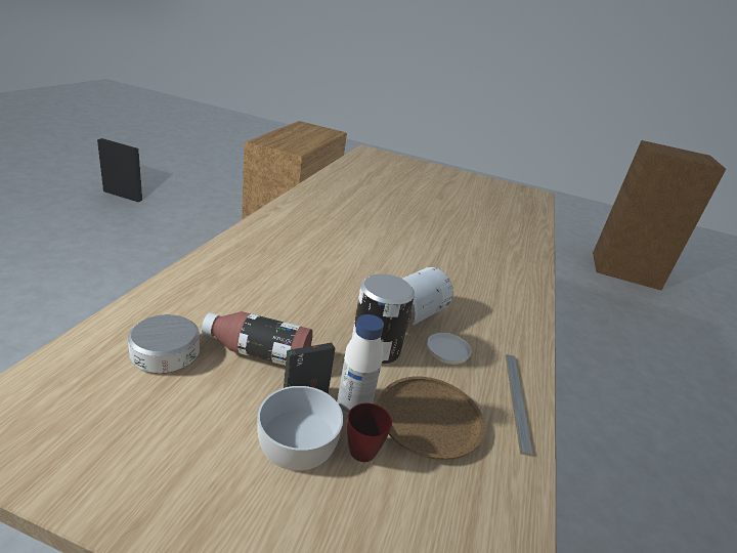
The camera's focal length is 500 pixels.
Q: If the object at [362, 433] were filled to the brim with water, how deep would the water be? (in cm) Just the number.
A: 4.2
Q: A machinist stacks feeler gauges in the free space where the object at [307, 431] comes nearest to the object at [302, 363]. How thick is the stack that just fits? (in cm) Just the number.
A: 1.1
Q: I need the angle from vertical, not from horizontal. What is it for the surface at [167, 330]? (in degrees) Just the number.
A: 90
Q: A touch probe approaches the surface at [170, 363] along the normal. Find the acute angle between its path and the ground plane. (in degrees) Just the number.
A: 0
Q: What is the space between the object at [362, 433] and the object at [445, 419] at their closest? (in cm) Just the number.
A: 1.6
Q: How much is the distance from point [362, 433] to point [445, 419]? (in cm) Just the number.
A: 11.5
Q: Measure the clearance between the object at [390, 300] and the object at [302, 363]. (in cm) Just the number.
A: 7.6
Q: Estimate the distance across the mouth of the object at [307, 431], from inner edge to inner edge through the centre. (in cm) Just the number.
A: 8.8
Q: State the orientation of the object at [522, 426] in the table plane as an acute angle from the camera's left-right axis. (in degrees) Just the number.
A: 82
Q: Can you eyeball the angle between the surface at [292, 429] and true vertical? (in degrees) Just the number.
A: 90
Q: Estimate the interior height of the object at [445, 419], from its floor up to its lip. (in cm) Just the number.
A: 0.9
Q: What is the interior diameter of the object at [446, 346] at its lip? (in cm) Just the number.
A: 6.5
